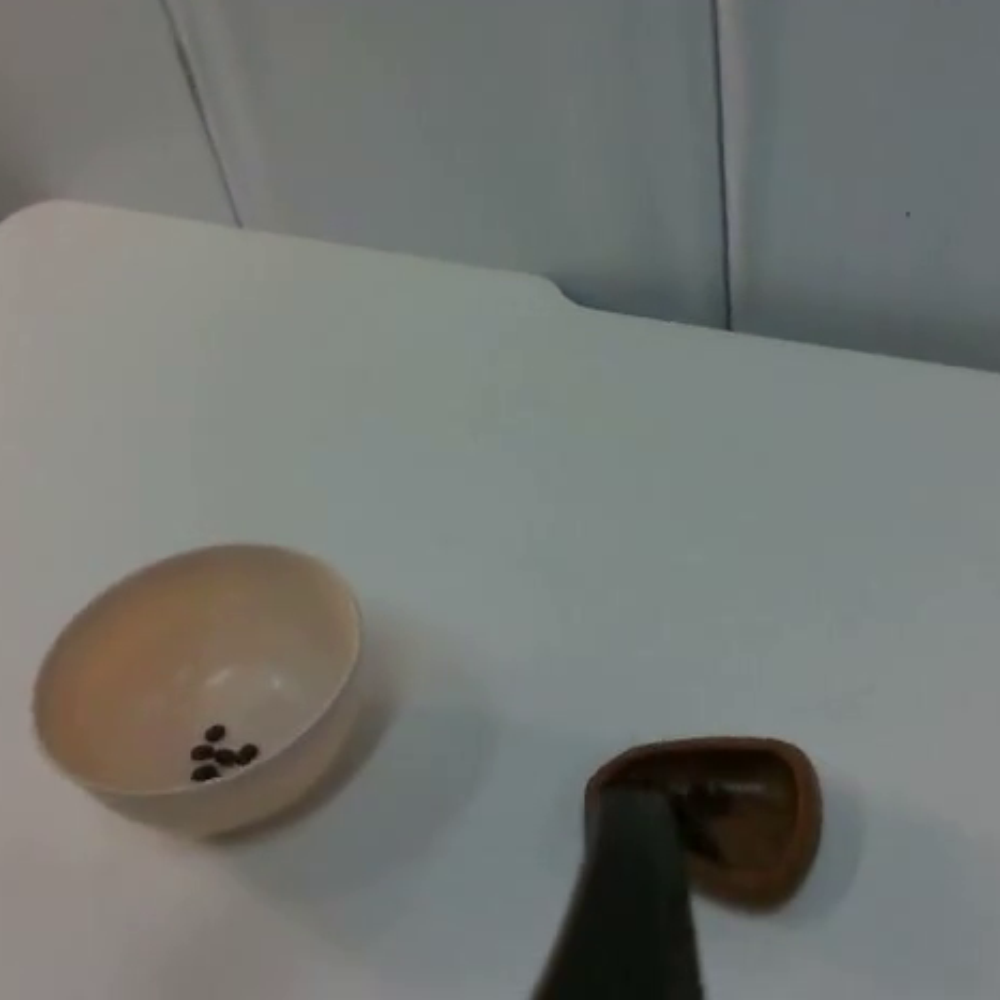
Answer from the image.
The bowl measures 14.5 cm across.
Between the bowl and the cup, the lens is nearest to the cup.
